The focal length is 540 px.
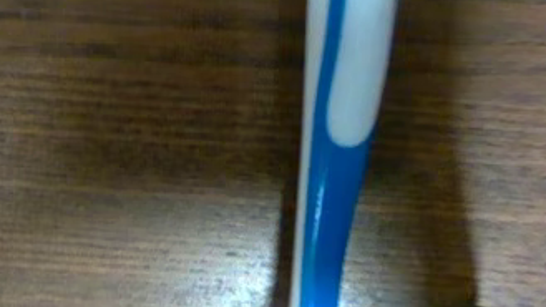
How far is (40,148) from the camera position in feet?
0.264

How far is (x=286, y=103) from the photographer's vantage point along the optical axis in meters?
0.085

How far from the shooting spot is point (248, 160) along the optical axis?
88 mm

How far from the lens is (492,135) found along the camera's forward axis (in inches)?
3.74

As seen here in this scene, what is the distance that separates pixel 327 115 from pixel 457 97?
0.084 ft

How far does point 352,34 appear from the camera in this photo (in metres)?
0.073

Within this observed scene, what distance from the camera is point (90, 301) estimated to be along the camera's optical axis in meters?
0.092

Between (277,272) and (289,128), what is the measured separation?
0.026 meters

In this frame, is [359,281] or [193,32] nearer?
[193,32]

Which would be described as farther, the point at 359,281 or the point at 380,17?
the point at 359,281

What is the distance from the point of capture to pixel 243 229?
0.092 metres

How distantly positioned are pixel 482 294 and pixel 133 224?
0.064m

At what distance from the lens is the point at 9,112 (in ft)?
0.255

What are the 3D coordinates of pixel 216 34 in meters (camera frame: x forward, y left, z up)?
(0.079, 0.008, 0.018)

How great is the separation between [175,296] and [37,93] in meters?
0.043

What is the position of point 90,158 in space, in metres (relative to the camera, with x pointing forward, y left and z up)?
(0.082, 0.029, -0.001)

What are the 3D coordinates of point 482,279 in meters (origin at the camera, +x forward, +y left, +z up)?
(0.104, -0.036, -0.022)

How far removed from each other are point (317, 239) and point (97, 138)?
0.037 m

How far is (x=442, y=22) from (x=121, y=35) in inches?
1.88

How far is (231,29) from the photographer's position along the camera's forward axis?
0.080 m
